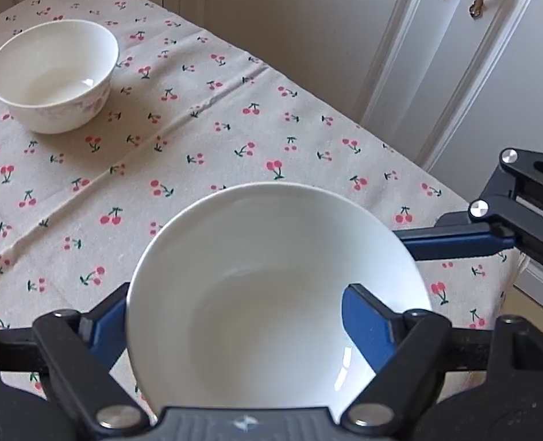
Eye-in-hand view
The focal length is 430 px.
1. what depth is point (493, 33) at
54.3 centimetres
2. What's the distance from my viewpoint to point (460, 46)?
59.4 centimetres
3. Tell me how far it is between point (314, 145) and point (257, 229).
20.2 centimetres
